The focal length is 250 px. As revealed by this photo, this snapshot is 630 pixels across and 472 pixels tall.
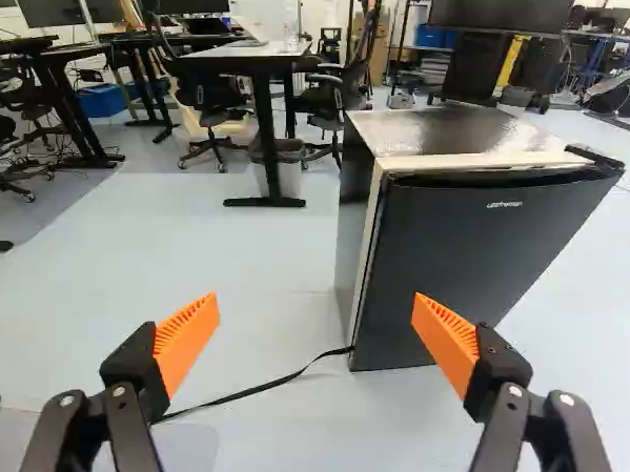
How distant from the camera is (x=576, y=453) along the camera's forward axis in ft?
0.248

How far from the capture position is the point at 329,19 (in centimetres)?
273.0

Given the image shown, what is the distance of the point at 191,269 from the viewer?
1319mm

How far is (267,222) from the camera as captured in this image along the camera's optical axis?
1.628 metres

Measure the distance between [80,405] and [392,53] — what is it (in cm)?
577.4

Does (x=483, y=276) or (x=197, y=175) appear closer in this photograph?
(x=483, y=276)

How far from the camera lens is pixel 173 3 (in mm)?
1688

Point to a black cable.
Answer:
[270, 384]

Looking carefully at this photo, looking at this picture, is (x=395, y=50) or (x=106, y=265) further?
(x=395, y=50)

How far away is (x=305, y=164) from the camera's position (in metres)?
2.240

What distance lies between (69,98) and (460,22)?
14.725ft

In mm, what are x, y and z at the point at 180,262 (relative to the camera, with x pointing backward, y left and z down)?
(-1361, 729, 144)

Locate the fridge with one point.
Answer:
(354,222)

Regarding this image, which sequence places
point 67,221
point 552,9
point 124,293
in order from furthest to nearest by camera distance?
point 552,9 → point 67,221 → point 124,293

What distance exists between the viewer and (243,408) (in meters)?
0.837

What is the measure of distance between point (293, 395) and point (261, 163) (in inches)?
50.07

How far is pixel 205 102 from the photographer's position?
1.742m

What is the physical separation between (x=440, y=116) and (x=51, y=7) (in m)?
2.435

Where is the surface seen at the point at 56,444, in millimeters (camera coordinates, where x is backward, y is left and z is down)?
(-80, 89, 71)
